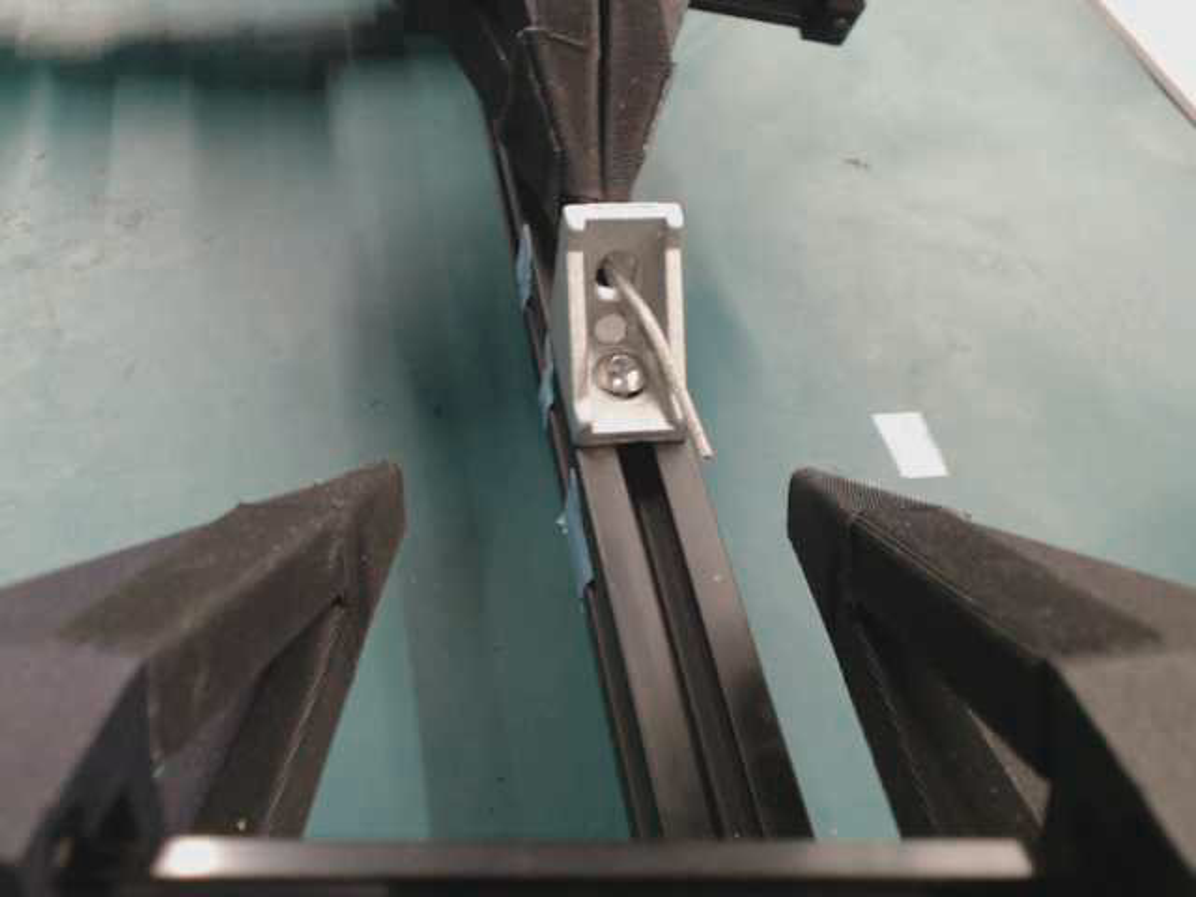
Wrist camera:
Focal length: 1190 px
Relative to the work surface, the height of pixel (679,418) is 4cm.
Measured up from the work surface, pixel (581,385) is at 4cm.
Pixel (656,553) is 3cm above the work surface.
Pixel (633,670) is 4cm above the work surface.
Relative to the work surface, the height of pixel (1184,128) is 0cm.
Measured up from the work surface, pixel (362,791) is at 0cm.
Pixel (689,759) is 4cm above the work surface.
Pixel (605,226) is 6cm above the work surface.
